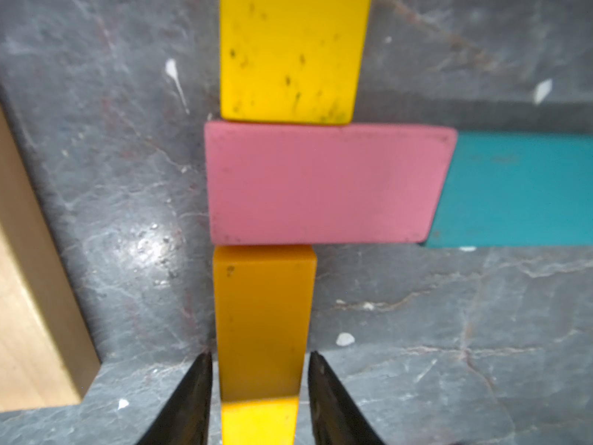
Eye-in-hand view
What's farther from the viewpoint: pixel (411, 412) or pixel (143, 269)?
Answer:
pixel (411, 412)
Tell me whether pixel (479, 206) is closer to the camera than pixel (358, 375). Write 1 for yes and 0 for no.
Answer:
1
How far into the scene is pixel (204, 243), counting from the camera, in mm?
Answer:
78
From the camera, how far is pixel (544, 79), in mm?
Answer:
80
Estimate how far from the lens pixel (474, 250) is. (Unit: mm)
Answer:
100
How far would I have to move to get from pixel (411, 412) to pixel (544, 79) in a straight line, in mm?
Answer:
138
